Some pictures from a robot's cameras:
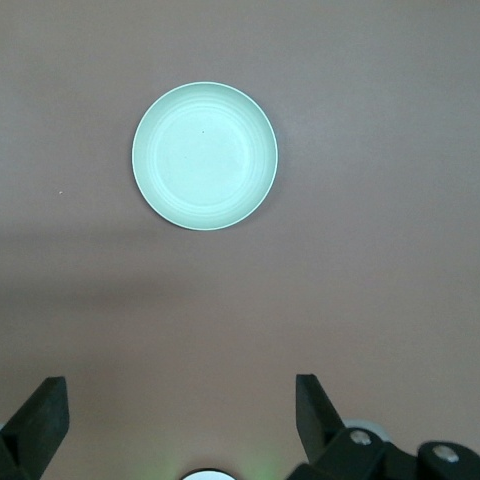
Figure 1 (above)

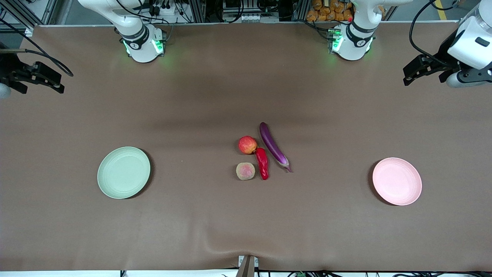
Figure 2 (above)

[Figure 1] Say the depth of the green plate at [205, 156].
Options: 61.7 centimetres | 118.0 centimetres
61.7 centimetres
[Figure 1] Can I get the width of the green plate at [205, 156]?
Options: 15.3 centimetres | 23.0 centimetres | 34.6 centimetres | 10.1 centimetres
23.0 centimetres
